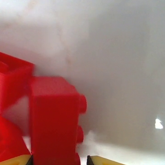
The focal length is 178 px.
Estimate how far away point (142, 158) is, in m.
0.101
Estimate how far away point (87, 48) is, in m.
0.090
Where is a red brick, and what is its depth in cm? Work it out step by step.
Pixel: (53, 127)
Endpoints: (31, 142), (77, 142)
Apparent size = 77 − 31 = 46 px
Actual size ≈ 2.0 cm
Distance = focal length × actual size / apparent size = 178 × 2.0 / 46 = 7.7 cm
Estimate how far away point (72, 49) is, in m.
0.092
